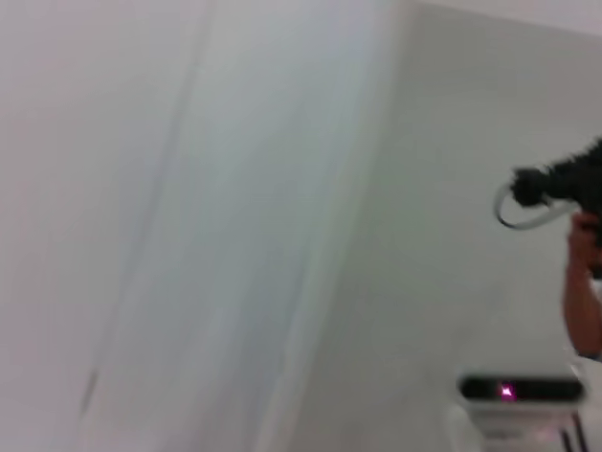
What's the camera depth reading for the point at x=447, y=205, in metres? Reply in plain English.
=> Approximately 1.57 m.
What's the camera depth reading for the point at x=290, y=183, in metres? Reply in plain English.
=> Approximately 1.06 m.
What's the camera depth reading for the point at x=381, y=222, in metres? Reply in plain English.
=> Approximately 1.58 m.
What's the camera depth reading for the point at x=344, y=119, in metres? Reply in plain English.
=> Approximately 1.28 m.
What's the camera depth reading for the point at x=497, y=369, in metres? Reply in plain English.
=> Approximately 1.53 m.
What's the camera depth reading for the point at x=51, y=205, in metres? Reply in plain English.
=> Approximately 0.50 m.
